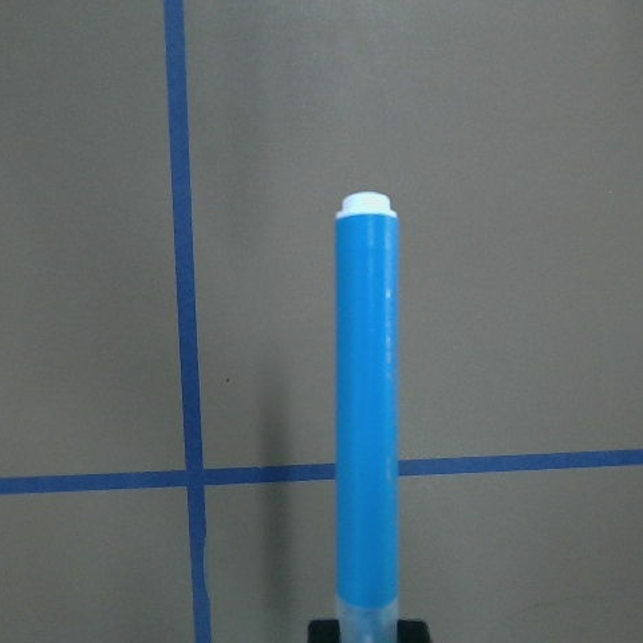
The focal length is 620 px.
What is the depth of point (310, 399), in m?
0.355
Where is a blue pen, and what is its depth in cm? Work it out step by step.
Location: (365, 227)
Opposite edges: (336, 417), (397, 417)
Apparent span = 397 - 336 = 61 px
Physical span ≈ 1.3 cm
Distance from the camera = focal length · physical span / apparent span = 620 · 1.3 / 61 = 13.2 cm
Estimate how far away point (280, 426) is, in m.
0.356
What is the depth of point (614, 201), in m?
0.348
